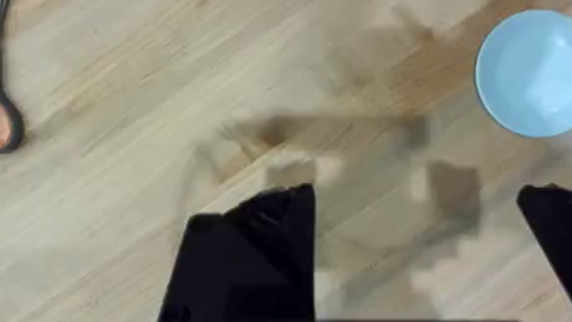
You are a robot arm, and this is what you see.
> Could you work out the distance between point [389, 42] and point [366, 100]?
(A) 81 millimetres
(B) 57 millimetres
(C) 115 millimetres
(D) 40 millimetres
(B) 57 millimetres
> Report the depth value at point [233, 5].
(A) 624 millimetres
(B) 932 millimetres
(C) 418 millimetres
(C) 418 millimetres
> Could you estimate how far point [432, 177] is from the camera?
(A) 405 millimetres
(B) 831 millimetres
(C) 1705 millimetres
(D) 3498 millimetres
(A) 405 millimetres
